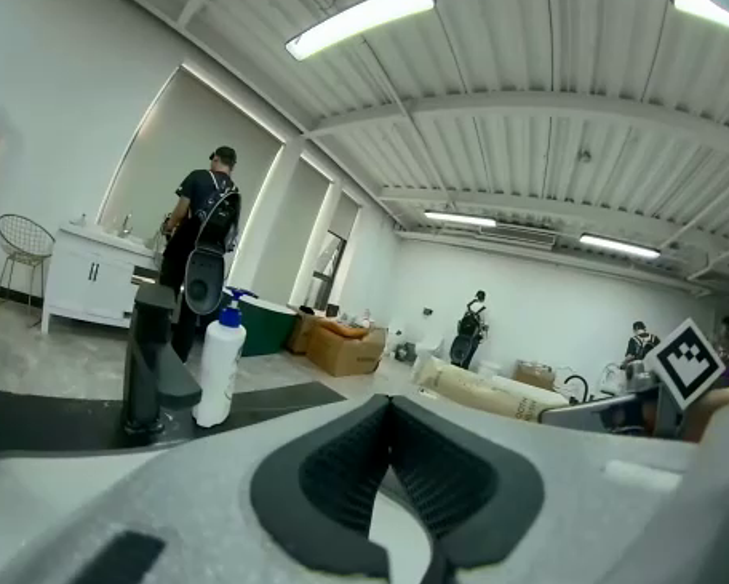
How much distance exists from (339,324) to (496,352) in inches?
109.28

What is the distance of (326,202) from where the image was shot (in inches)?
146.86

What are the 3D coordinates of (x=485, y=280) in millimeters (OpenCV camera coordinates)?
(2189, -190, 4060)

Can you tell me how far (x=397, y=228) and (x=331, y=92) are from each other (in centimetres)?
316.5

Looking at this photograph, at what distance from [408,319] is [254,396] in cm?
443.3

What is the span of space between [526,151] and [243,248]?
3.510 m

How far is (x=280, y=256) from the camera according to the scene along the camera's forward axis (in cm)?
335.2

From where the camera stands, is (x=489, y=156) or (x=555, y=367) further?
(x=555, y=367)

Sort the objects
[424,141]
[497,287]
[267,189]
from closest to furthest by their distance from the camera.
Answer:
[424,141] → [267,189] → [497,287]

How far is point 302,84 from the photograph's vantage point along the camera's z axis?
2.151 meters

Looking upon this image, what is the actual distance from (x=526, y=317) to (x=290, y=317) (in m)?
3.706

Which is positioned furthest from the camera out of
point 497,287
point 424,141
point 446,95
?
point 497,287

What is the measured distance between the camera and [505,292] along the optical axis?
3833 millimetres

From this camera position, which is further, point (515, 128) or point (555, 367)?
point (555, 367)

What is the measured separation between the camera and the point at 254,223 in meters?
2.882

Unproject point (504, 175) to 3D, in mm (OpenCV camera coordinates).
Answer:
(1780, -1501, 2593)

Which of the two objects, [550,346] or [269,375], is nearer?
[269,375]

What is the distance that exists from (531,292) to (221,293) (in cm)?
436.2

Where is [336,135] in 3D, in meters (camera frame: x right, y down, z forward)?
(-0.428, -2.184, 3.006)

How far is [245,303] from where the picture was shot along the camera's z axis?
2.284 m

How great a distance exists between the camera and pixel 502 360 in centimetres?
368.4

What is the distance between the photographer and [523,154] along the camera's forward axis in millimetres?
2095

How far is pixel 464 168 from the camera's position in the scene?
9.207 ft
